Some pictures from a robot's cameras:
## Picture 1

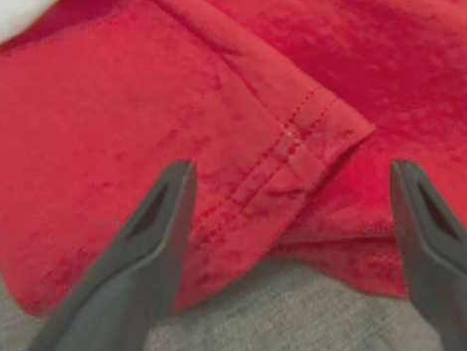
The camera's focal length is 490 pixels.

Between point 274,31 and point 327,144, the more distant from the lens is point 274,31.
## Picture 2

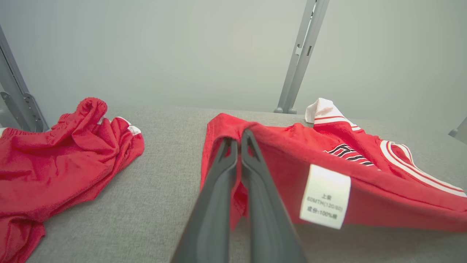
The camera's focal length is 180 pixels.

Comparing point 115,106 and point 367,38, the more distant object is point 367,38.
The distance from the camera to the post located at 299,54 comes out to 0.674 metres.
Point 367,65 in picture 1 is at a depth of 0.138 metres.
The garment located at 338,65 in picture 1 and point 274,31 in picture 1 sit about 0.021 metres from each other.
